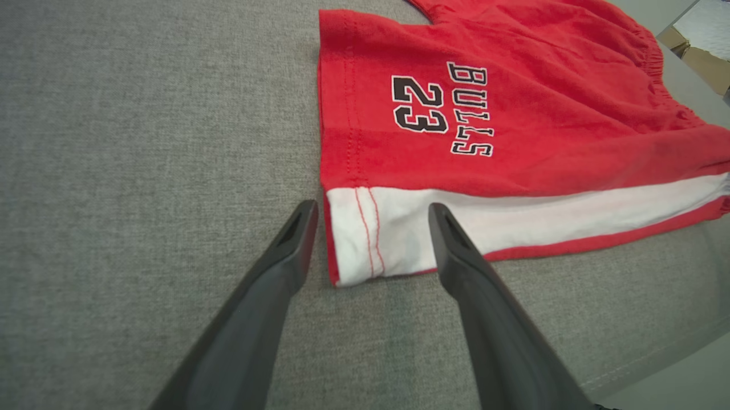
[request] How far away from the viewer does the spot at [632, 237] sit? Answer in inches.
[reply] Somewhere near 6.3 in.
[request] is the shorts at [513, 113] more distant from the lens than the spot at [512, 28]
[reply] no
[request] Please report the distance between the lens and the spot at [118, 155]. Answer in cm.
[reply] 10.3 cm, roughly.
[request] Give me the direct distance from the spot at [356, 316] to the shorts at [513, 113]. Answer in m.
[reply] Looks like 0.146 m.
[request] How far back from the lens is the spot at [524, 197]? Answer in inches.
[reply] 5.8 in or so.
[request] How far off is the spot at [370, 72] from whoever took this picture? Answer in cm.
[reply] 15.1 cm, roughly.
